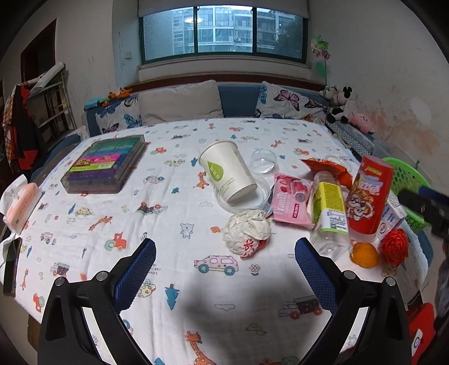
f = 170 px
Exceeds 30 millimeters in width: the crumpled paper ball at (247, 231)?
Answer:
yes
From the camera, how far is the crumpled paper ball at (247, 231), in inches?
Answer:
approx. 7.4 inches
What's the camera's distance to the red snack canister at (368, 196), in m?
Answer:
approx. 0.176 meters
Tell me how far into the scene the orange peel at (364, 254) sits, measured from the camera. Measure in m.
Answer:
approx. 0.172 meters
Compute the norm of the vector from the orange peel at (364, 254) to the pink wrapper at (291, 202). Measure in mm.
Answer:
approx. 141 millimeters
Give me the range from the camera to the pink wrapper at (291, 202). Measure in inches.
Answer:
approx. 9.4 inches
